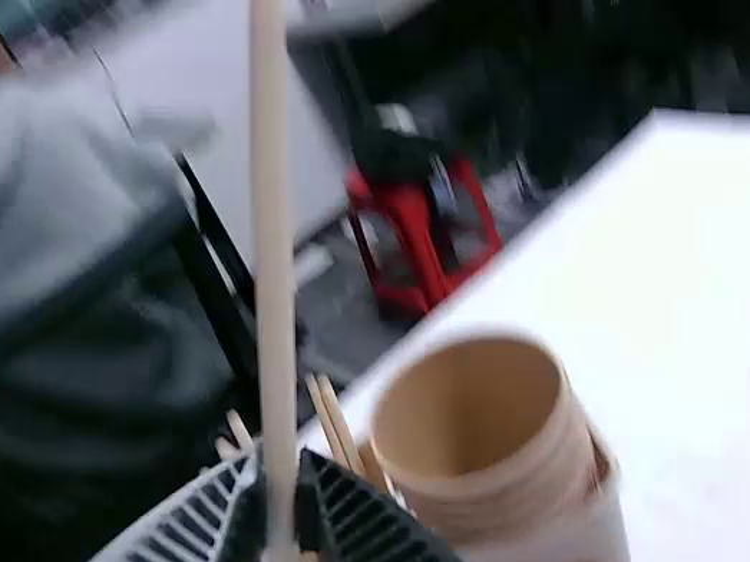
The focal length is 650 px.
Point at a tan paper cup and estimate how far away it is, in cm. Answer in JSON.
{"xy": [479, 436], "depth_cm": 26.9}
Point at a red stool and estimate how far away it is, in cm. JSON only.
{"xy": [400, 204], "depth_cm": 136.5}
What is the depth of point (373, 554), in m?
0.10
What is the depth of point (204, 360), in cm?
75.7
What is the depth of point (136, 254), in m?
0.62
